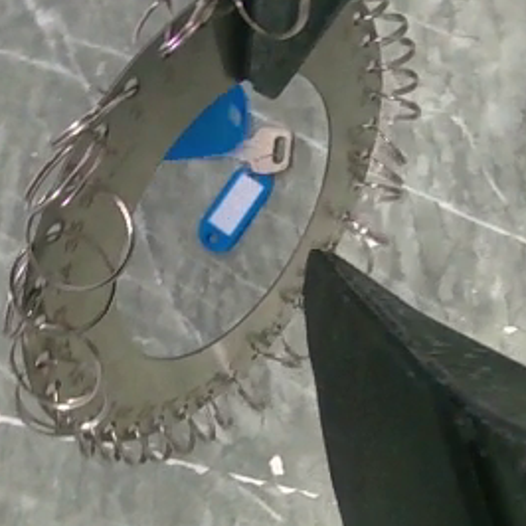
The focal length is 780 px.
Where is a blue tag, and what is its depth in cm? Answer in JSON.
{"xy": [246, 192], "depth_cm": 38.5}
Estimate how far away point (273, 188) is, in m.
0.382
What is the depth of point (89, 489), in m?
0.386
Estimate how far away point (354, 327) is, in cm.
11.2
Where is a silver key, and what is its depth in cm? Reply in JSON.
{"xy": [267, 151], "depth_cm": 38.6}
